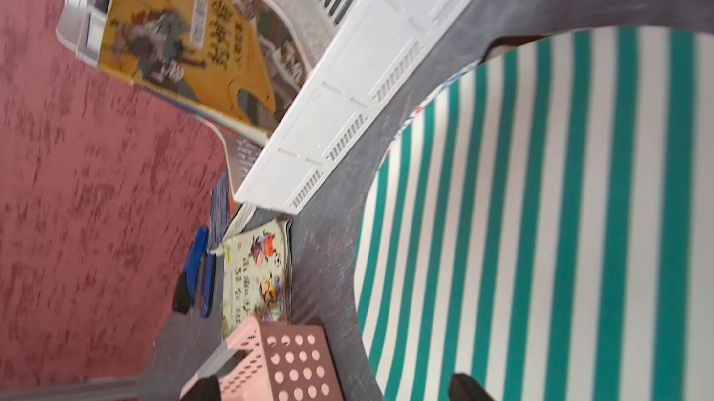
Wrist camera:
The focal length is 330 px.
> Tool tip moves 6 inches along its heading. Still short of the striped plate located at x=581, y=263 afterwards?
A) No
B) Yes
A) No
> Looking at the image, how far left or right of the fingertips is the striped plate?
A) left by 4.8 inches
B) right by 4.8 inches
B) right by 4.8 inches
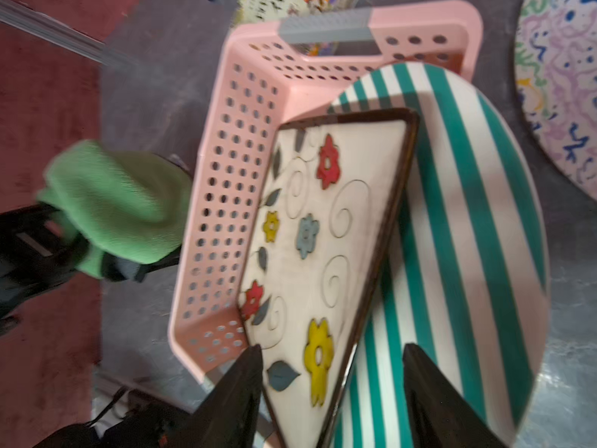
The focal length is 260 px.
> Tool tip moves 4 inches along its heading. Still short of the fluffy green cloth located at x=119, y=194 afterwards?
A) No
B) Yes
B) Yes
> Looking at the image, how far left or right of the fingertips is the fluffy green cloth?
A) right by 8.4 inches
B) left by 8.4 inches
B) left by 8.4 inches
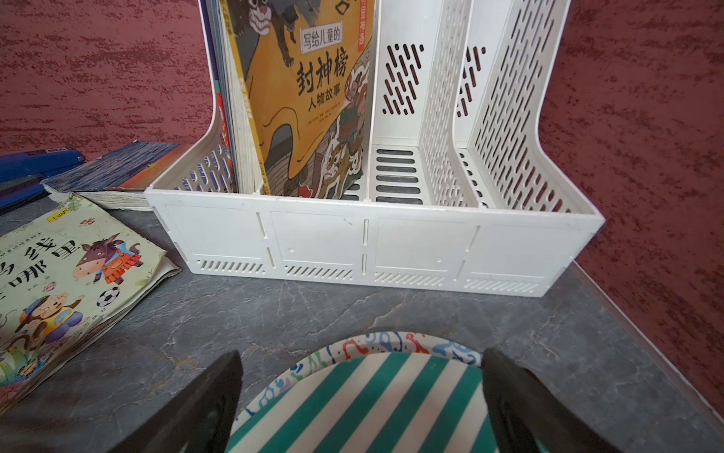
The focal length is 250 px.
> Tool tip moves 2 inches along its heading. Still short of the striped plate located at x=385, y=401 afterwards?
A) Yes
B) No
B) No
> Looking at the image, how far left or right of the fingertips is the striped plate? (Unit: inches)
Right by 0.4 inches.
